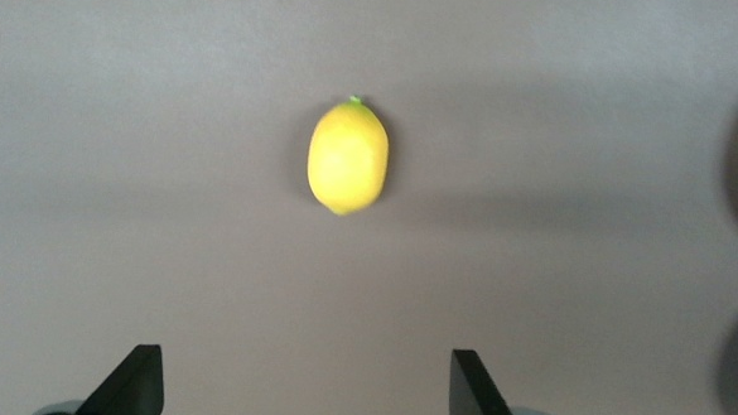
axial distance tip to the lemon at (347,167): 20.4 cm
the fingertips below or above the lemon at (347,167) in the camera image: Below
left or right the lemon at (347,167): Right
